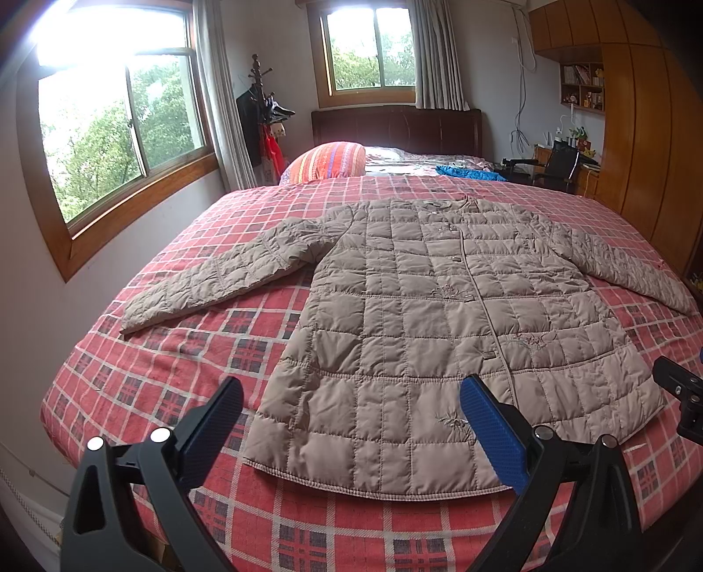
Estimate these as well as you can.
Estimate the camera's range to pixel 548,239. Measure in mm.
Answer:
407 millimetres.
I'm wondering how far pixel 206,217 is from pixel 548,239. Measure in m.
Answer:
Best guess: 0.900 metres.
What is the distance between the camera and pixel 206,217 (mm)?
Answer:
It's roughly 726 millimetres from the lens.
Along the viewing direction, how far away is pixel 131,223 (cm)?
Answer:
About 104.7 centimetres from the camera.
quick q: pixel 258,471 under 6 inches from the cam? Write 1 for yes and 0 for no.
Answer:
0
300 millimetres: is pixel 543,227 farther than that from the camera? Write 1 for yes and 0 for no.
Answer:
1
